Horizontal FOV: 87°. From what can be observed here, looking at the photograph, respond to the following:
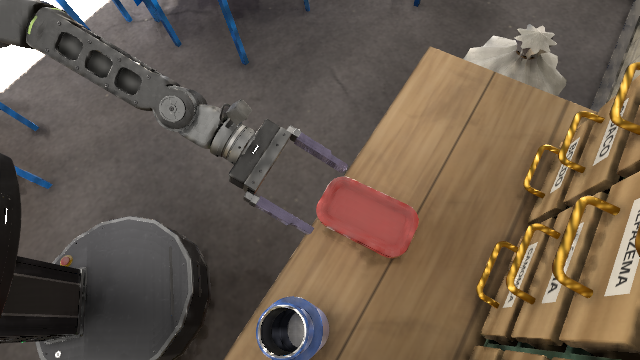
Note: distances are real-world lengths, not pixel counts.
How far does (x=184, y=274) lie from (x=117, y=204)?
0.678m

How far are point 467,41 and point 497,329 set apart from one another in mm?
1830

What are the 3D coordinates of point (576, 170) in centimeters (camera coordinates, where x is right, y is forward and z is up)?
(38.0, 49.7, 1.4)

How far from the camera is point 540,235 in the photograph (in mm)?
518

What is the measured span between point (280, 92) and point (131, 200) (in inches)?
36.91

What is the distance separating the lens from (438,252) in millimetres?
609

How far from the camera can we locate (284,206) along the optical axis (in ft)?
5.181

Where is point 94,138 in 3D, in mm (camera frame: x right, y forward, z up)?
(-1214, 1805, 223)

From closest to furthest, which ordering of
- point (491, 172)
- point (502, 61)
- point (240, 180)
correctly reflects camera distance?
point (240, 180)
point (491, 172)
point (502, 61)

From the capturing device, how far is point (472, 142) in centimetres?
69.3

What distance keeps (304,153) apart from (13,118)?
5.519 feet

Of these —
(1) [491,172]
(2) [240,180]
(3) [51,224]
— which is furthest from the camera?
(3) [51,224]

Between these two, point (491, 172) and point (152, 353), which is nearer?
point (491, 172)

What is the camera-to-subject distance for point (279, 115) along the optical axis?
1786 millimetres

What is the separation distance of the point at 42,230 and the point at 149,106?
1.592 m

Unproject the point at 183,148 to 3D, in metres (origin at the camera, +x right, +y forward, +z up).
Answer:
(-0.709, 1.743, 0.164)

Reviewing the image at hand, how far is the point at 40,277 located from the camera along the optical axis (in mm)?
1063

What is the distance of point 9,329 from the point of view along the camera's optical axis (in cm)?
92.8

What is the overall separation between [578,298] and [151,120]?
1.949 meters

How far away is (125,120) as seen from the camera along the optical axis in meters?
1.840

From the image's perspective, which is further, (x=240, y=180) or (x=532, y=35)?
(x=532, y=35)

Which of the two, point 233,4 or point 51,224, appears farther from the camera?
point 233,4

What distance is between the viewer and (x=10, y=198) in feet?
2.311
